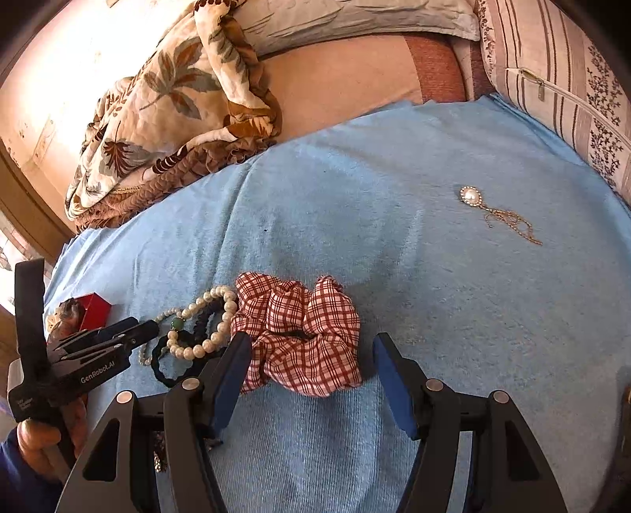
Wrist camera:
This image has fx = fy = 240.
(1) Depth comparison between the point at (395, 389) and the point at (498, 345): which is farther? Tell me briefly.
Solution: The point at (498, 345) is deeper.
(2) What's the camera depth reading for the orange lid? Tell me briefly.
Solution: I can't spot any orange lid.
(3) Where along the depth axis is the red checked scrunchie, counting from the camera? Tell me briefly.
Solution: It's 5.4 in away.
